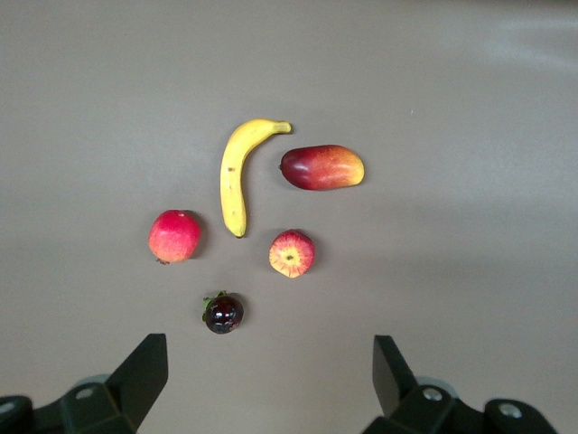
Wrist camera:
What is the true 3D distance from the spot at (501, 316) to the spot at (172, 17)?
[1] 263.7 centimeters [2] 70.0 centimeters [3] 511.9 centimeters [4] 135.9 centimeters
[2] 70.0 centimeters

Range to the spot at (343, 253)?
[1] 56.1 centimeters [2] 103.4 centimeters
[1] 56.1 centimeters

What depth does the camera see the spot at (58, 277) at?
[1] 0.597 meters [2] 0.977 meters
[1] 0.597 meters

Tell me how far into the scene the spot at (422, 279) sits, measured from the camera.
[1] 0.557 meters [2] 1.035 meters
[1] 0.557 meters

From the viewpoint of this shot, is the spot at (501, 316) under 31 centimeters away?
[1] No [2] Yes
[1] No

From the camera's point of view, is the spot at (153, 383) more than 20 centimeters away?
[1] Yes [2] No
[2] No

